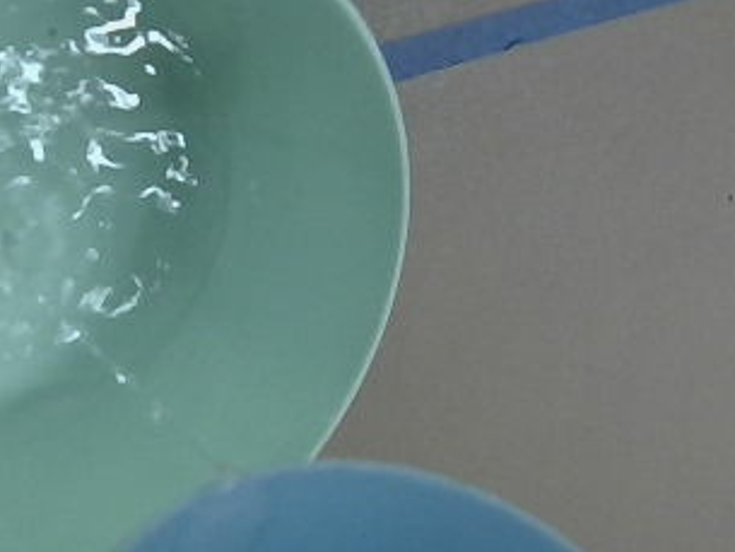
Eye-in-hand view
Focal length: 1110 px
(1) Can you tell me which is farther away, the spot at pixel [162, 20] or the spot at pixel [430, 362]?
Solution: the spot at pixel [430, 362]
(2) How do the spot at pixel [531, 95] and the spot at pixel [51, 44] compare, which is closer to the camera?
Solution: the spot at pixel [51, 44]
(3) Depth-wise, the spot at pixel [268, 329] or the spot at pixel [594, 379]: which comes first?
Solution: the spot at pixel [268, 329]
